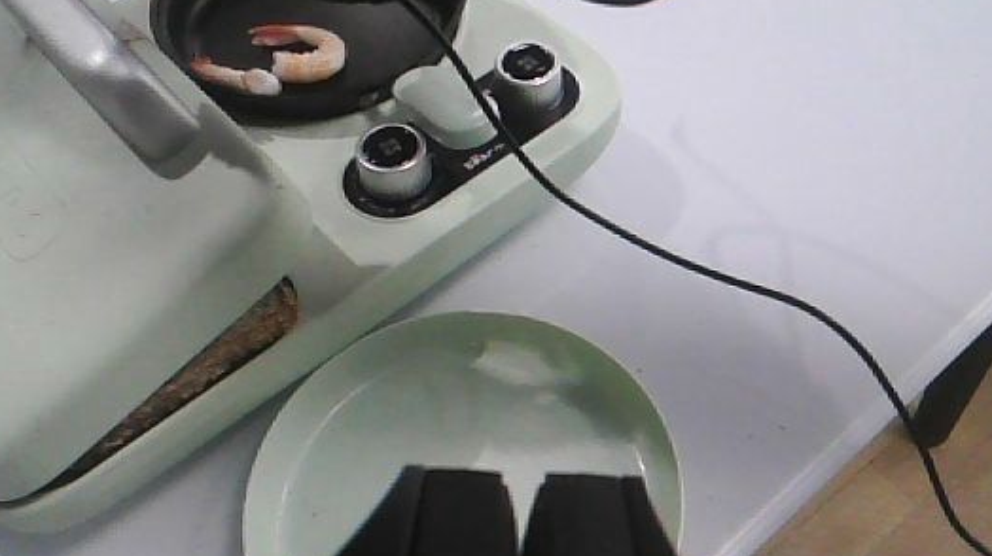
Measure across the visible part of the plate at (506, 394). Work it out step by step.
Physical size ~ 17.8 cm
Opposite edges: (251, 481), (657, 410)
Apparent size = sqrt((657 - 251)**2 + (481 - 410)**2) = 412 px
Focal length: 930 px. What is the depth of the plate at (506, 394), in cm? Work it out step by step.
Distance from the camera = focal length * physical size / apparent size = 930 * 17.8 / 412 = 40.2 cm
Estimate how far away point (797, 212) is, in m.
0.494
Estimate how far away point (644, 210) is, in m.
0.499
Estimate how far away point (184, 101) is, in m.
0.357
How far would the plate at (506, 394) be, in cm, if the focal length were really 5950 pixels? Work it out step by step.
Distance from the camera = focal length * physical size / apparent size = 5950 * 17.8 / 412 = 257.1 cm
